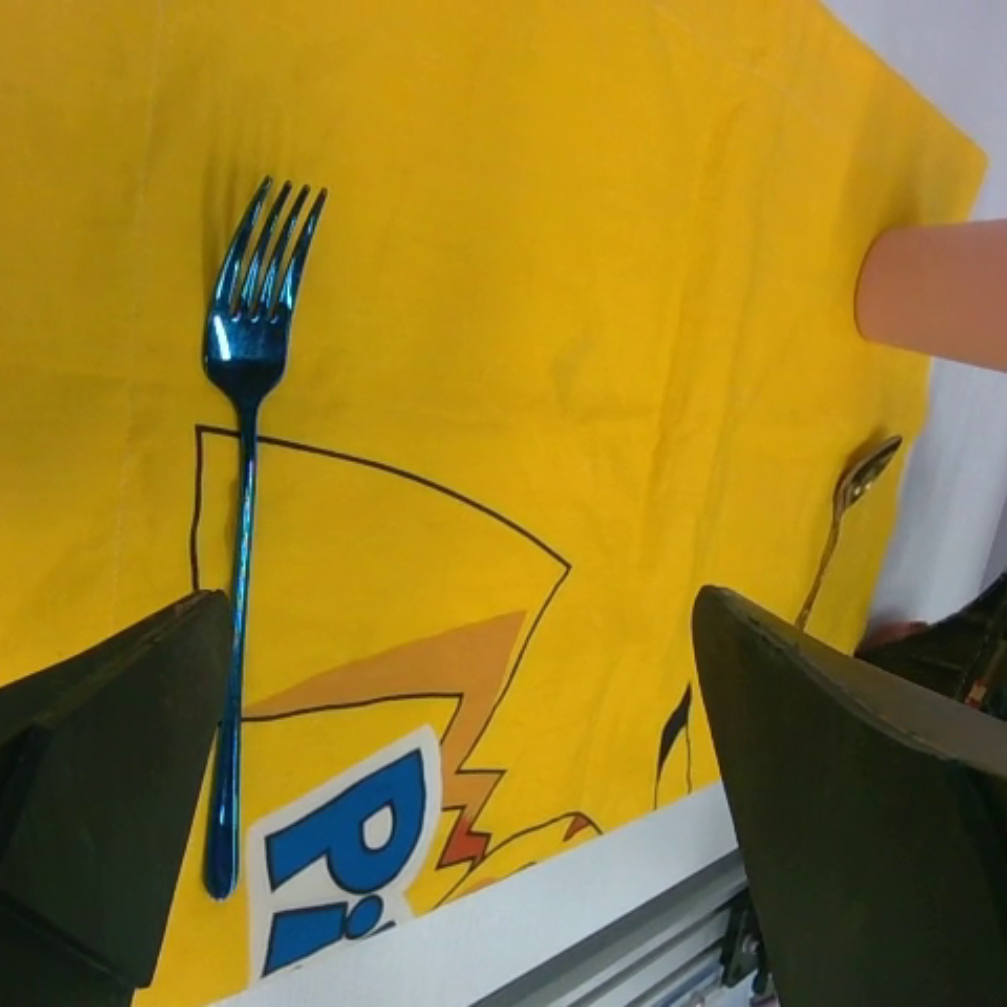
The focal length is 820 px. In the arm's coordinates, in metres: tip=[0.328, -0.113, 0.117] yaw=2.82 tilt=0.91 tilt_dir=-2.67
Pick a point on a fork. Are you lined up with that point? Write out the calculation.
Fork: at (244, 347)
Where the gripper would land, going straight down: (216, 501)
Gap right in the image ≈ 0.009 m
Gap up in the image ≈ 0.041 m
Image right, in the arm's axes = (cos(yaw), sin(yaw)) = (cos(2.82), sin(2.82)) = (-0.949, 0.316)
Image up, in the arm's axes = (-sin(yaw), cos(yaw)) = (-0.316, -0.949)
Move = gap right × image right + gap up × image up = 0.009 × (-0.949, 0.316) + 0.041 × (-0.316, -0.949) = (-0.021, -0.036) m
New position = tip + move = (0.328, -0.113) + (-0.021, -0.036) = (0.307, -0.149) m
Distance to move = √((-0.021)² + (-0.036)²) = 0.042 m
Lined up (within 0.02 m)? 0.042 ≥ 0.02, so no
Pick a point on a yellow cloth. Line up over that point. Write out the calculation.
Yellow cloth: at (580, 393)
Where the gripper would land, going straight down: (216, 501)
Gap right in the image ≈ 0.147 m
Gap up in the image ≈ 0.015 m
Image right, in the arm's axes = (cos(yaw), sin(yaw)) = (cos(2.82), sin(2.82)) = (-0.949, 0.316)
Image up, in the arm's axes = (-sin(yaw), cos(yaw)) = (-0.316, -0.949)
Move = gap right × image right + gap up × image up = 0.147 × (-0.949, 0.316) + 0.015 × (-0.316, -0.949) = (-0.144, 0.032) m
New position = tip + move = (0.328, -0.113) + (-0.144, 0.032) = (0.184, -0.081) m
Distance to move = √((-0.144)² + 0.032²) = 0.148 m
Lined up already (within 0.02 m)? 0.148 ≥ 0.02, so no
